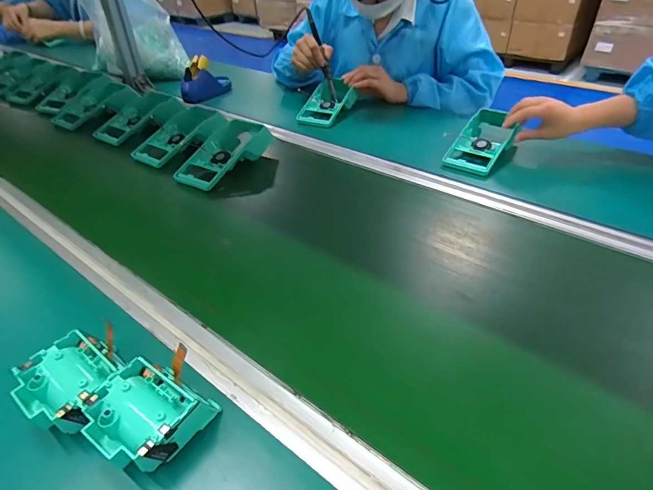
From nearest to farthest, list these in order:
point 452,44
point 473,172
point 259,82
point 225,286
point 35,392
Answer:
point 35,392 < point 473,172 < point 225,286 < point 452,44 < point 259,82

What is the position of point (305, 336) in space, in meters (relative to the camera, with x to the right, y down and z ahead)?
(-0.042, 0.182, 0.811)

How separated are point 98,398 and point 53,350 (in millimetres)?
76

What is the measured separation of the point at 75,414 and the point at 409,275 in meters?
0.630

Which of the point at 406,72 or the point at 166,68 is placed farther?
the point at 166,68

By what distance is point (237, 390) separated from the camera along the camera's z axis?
0.361m

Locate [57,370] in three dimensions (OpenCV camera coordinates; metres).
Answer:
(-0.227, 0.106, 0.343)

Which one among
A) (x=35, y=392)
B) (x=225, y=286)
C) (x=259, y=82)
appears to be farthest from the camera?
(x=259, y=82)

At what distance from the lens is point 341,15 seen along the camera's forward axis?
3.268 feet

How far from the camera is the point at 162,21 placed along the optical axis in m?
1.084

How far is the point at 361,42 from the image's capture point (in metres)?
0.984

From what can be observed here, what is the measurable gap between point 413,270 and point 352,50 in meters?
0.576

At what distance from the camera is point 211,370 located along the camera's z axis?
371 millimetres

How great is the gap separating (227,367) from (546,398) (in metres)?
0.634

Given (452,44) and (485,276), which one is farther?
(452,44)

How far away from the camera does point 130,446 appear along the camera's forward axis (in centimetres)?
28.9

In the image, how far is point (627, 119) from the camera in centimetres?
65.4

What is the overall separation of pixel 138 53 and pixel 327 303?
80.0cm

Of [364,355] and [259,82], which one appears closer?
[364,355]

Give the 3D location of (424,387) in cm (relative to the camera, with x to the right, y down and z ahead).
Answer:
(19.6, 28.6, 80.9)

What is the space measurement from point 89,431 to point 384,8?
0.908m

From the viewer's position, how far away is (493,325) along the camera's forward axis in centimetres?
80.8

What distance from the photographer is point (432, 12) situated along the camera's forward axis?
919 mm
